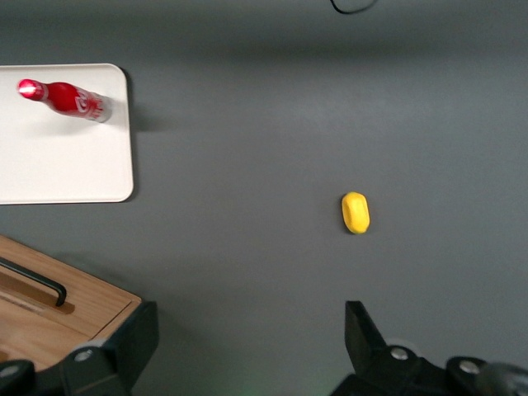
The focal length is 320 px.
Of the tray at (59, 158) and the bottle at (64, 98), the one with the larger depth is the tray.
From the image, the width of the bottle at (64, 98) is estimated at 4.8cm.
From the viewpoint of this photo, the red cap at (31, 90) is 43.8cm away.
